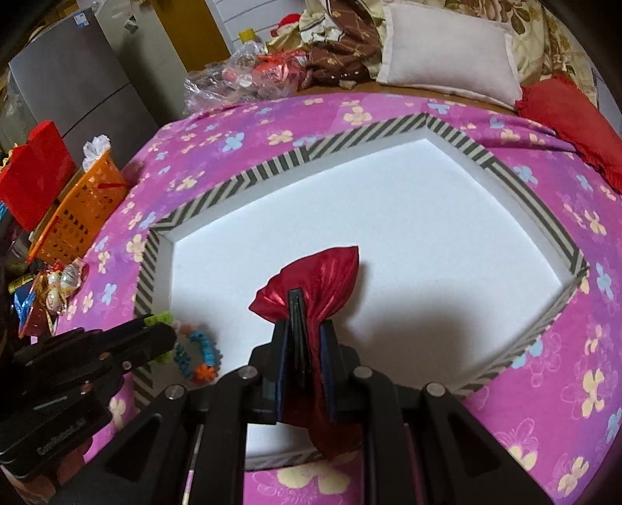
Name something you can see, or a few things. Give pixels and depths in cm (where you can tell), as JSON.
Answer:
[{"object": "shiny red pouch", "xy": [311, 280], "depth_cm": 12.6}, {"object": "orange basket", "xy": [78, 217]}]

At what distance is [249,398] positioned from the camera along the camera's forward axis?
0.227 ft

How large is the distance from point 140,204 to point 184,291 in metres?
0.29

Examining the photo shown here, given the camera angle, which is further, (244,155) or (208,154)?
(208,154)

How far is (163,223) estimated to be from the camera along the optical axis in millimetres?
218

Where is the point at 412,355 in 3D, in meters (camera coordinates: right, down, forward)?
(0.066, 0.053, 0.122)

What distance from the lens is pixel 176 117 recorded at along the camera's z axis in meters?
1.23

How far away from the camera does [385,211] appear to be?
0.18 metres

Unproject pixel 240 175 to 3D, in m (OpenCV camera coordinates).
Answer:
(-0.056, -0.085, 0.210)

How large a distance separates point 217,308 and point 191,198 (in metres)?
0.19

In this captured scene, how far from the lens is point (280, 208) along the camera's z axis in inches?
8.52

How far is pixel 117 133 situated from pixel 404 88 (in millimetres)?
1269

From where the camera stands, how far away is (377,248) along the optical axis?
0.548ft

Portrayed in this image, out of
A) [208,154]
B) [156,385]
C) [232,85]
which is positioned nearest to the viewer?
[156,385]

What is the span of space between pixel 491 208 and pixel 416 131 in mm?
121

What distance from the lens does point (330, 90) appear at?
51.8 centimetres

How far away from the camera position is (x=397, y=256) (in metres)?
0.16

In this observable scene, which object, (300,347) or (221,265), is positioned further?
(221,265)
